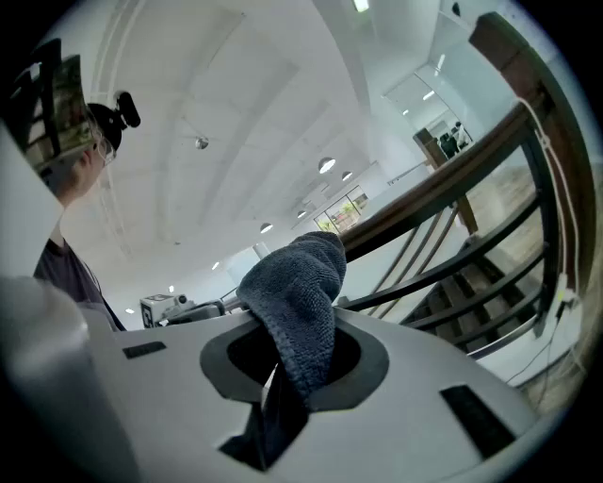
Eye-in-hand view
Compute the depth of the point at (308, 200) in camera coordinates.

It's 256.8 in away.

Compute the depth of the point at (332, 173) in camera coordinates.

It's 208.1 in away.

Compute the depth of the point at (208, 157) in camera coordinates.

It's 88.1 in away.

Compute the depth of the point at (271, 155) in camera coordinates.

It's 121.7 in away.

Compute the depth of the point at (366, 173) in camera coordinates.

It's 231.7 in away.

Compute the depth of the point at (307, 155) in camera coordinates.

It's 148.3 in away.

